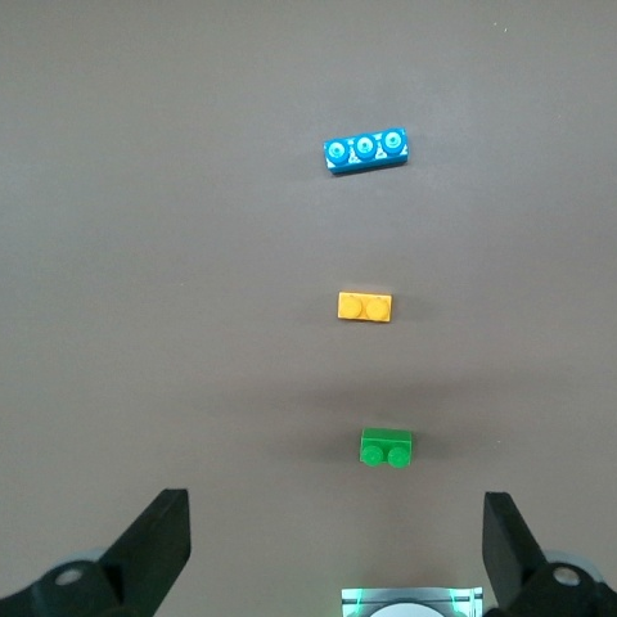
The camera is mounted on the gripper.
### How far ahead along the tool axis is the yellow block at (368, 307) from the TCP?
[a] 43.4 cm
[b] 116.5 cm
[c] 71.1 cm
[a] 43.4 cm

